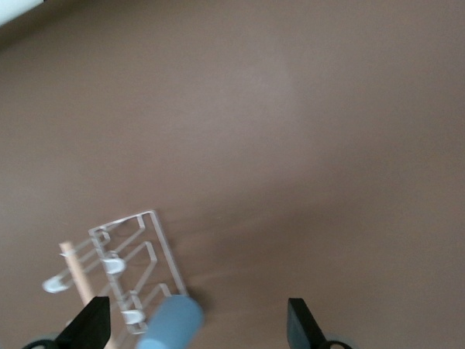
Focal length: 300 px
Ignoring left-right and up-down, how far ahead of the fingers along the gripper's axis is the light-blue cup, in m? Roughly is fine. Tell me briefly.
Around 0.28 metres forward.
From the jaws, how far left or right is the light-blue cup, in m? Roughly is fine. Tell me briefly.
Close to 0.07 metres left.
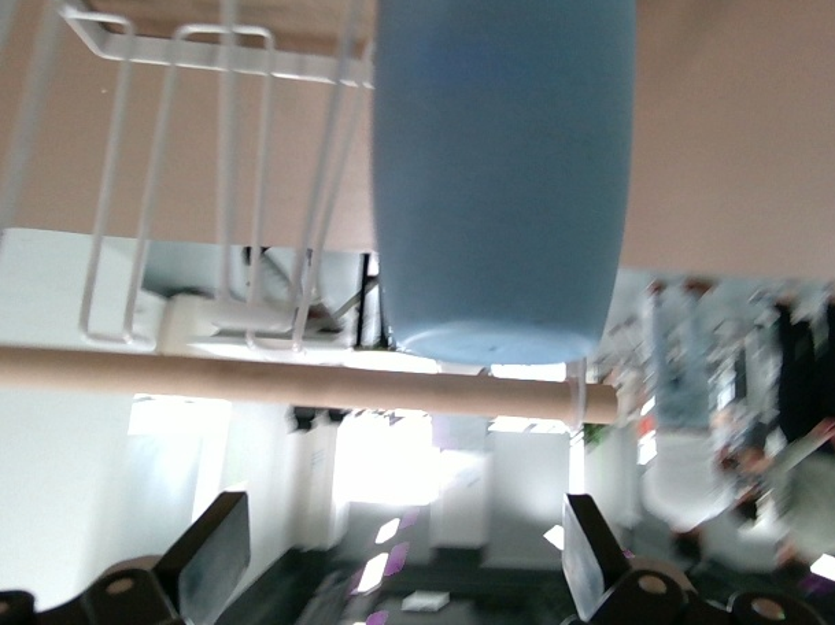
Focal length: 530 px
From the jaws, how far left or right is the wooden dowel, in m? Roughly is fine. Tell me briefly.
Close to 0.04 metres left.
